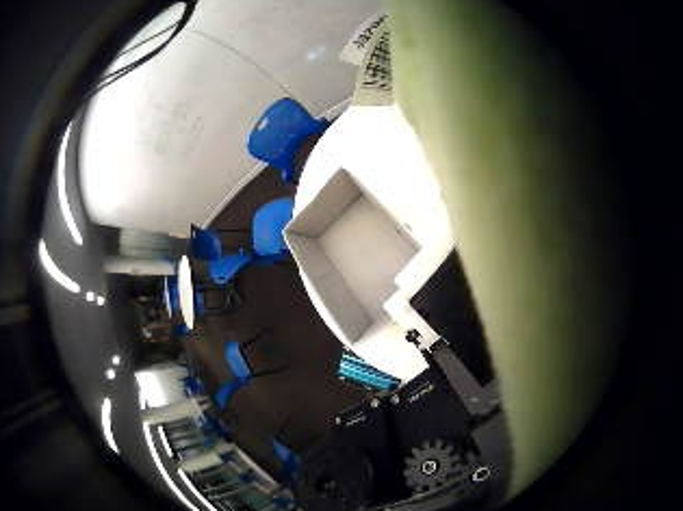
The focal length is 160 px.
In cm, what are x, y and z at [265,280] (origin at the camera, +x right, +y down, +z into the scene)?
(-95.3, 31.7, 192.3)

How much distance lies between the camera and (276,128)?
2.545ft

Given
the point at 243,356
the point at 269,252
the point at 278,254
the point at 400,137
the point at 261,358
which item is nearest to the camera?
the point at 400,137

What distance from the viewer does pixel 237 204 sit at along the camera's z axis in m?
2.36

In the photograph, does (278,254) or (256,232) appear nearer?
(278,254)

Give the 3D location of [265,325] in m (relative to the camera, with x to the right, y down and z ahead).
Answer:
(-0.966, 0.905, 1.869)

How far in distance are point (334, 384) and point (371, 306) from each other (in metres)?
1.50

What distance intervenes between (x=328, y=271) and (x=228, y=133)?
7.120 feet

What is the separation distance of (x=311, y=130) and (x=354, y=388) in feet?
7.08

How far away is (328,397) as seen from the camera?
4.582ft

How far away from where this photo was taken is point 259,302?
1.95 metres

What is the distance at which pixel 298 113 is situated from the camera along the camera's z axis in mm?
760

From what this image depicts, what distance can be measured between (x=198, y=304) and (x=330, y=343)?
2.27m

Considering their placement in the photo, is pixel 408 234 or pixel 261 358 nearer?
pixel 408 234

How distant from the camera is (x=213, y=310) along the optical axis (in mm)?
2406

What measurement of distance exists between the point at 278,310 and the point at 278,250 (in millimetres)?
1001

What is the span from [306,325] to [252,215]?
1.65 meters

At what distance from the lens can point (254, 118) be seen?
1307mm

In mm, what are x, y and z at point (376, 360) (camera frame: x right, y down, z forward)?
(105, 320, 438)

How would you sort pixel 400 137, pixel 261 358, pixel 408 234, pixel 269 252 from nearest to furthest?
pixel 408 234, pixel 400 137, pixel 269 252, pixel 261 358

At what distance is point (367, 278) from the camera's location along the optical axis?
0.46 m

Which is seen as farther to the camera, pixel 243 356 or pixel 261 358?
pixel 261 358

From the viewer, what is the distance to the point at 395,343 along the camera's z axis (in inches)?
16.45
